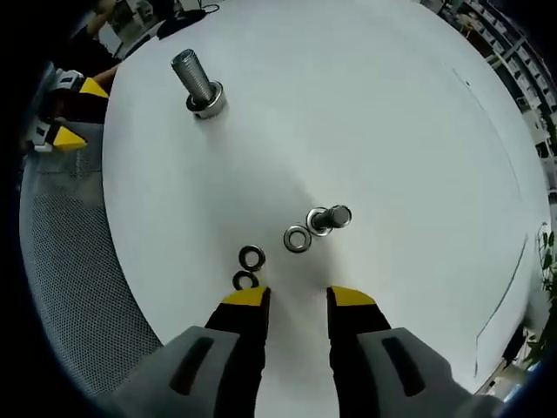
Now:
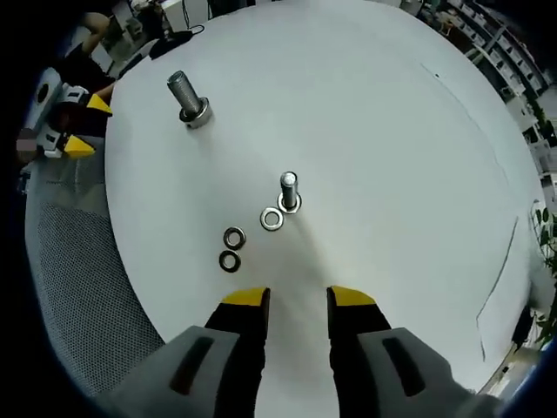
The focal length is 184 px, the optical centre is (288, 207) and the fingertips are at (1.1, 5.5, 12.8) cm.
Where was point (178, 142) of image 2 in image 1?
[185, 133]
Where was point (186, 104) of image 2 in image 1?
[195, 89]
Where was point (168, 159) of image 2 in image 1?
[172, 155]
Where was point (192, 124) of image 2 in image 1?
[202, 113]
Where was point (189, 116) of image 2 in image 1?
[198, 104]
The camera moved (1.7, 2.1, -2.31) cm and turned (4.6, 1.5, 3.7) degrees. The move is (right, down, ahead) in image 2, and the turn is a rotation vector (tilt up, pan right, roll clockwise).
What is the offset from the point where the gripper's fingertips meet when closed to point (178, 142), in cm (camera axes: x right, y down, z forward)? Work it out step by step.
Match in image 1: (185, 133)
Lens distortion: too large to triangulate
Depth ≈ 16.7 cm
Right of the camera ≈ -12.1 cm
Down from the camera ≈ -7.2 cm
From the fingertips = (right, down, depth) - fingertips = (-12.1, -7.2, 16.7) - (1.1, 5.5, 12.8) = (-13.2, -12.7, 3.9) cm
Is that point where the fingertips would close? no
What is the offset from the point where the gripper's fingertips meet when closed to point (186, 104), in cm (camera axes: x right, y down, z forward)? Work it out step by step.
Match in image 1: (195, 89)
Lens distortion: too large to triangulate
Depth ≈ 14.0 cm
Right of the camera ≈ -10.1 cm
Down from the camera ≈ -10.3 cm
From the fingertips = (right, down, depth) - fingertips = (-10.1, -10.3, 14.0) - (1.1, 5.5, 12.8) = (-11.2, -15.8, 1.2) cm
Is that point where the fingertips would close? no
